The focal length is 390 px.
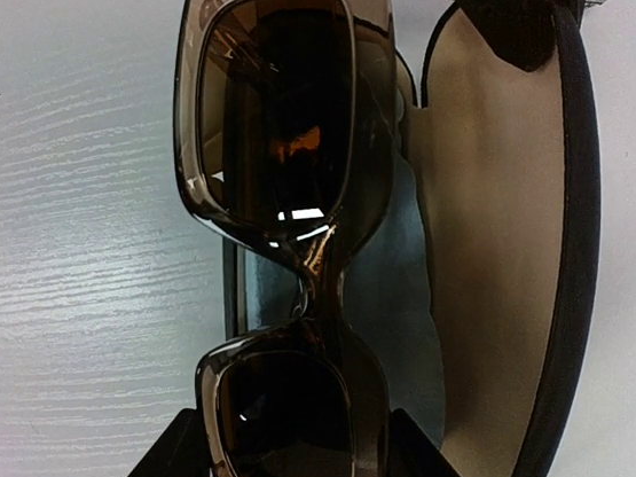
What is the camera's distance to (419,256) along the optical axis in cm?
14.1

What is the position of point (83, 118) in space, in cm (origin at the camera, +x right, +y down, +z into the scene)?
(-8.1, -4.1, 11.6)

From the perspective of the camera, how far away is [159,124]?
0.398 ft

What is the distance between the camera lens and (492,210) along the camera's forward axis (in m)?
0.09

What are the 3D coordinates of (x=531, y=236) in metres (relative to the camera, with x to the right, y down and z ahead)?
(0.046, 0.000, 0.077)

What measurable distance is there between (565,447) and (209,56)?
0.24m

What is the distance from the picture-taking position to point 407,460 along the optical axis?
0.238 feet

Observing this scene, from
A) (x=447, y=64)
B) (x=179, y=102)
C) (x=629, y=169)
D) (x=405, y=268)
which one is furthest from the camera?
(x=629, y=169)

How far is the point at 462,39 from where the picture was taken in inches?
3.74

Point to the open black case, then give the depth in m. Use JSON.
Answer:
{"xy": [564, 241], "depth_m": 0.061}

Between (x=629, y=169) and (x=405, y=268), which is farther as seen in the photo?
(x=629, y=169)

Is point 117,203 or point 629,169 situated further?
point 629,169

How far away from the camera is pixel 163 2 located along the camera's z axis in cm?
11.9

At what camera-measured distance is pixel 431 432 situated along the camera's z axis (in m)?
0.15

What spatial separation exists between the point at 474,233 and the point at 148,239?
0.329 feet

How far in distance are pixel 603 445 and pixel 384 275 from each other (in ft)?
0.63

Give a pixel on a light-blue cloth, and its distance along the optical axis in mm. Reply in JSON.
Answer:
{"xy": [393, 286], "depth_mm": 139}

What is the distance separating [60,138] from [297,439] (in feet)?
0.40

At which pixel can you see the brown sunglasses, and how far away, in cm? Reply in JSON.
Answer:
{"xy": [280, 161], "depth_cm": 7.7}

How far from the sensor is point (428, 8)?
0.14 m
